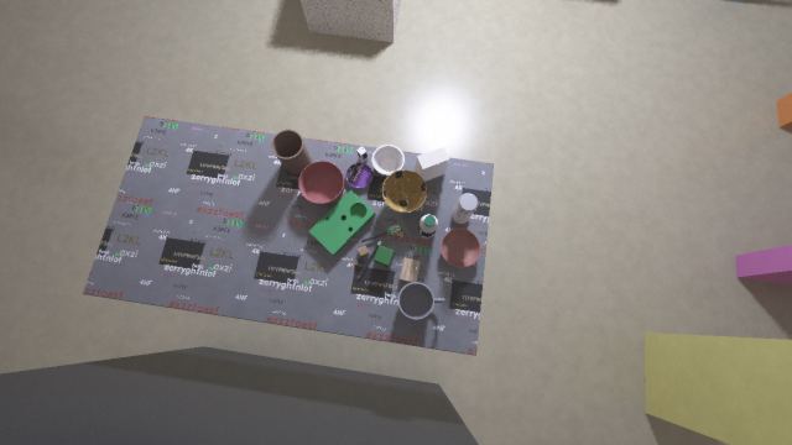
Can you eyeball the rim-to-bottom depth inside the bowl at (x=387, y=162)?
4 cm

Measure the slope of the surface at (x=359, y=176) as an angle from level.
0 degrees

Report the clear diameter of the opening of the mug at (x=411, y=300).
9 cm

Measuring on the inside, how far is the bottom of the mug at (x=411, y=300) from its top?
8 cm

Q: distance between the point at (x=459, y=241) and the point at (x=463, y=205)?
15 cm

